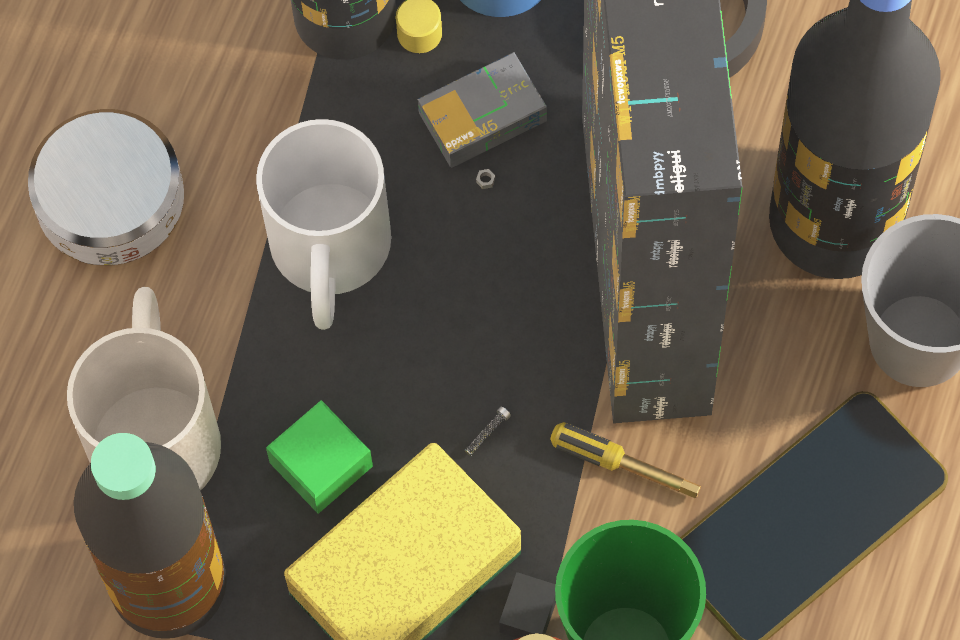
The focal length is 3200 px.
1. Please tell me the depth of the box @ (482,110) as seen from the camera.
182 centimeters
2. Report the depth value at the spot at (508,605).
171 centimeters
3. Is the block @ (319,456) out past 200 centimeters from the camera? Yes or no?
no
